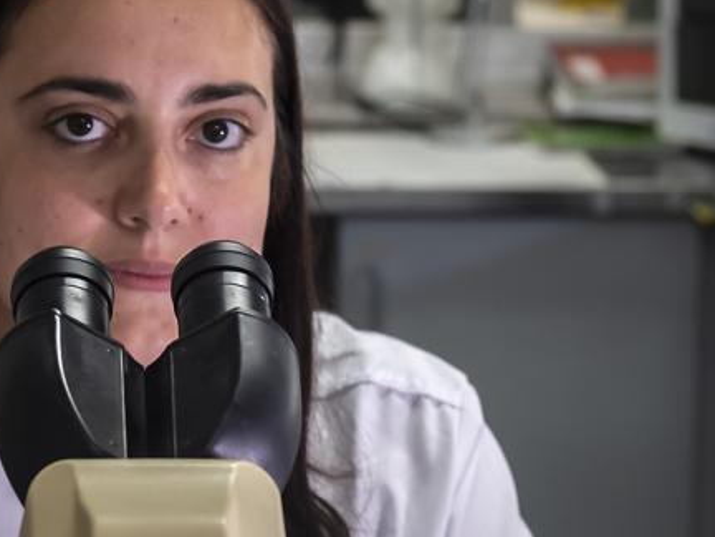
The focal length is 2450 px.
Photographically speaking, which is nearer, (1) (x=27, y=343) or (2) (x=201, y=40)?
(1) (x=27, y=343)

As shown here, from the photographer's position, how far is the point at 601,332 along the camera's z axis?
336 cm

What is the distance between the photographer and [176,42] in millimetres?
1404

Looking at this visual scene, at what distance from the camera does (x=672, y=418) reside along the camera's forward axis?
3.38 m

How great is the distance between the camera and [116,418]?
97cm

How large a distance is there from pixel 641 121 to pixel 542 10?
1.87ft

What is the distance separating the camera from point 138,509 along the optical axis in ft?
2.92

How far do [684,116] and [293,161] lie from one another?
7.03 ft

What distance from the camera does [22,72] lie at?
4.67ft

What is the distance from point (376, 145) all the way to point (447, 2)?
1.07ft

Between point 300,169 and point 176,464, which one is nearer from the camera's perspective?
point 176,464

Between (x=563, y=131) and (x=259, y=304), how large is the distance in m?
2.74

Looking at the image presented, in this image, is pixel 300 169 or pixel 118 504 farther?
pixel 300 169

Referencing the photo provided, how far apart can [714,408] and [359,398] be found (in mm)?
1881

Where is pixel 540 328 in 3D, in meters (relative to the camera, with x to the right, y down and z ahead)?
(0.25, 0.08, 3.35)

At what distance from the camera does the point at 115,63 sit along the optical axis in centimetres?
139

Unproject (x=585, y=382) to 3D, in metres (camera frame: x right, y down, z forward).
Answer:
(0.31, 0.15, 3.36)

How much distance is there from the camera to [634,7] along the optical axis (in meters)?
4.11

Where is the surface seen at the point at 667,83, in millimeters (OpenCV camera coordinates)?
(454, -271, 3662)

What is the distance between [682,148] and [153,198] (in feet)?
7.78

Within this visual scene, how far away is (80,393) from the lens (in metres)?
0.96
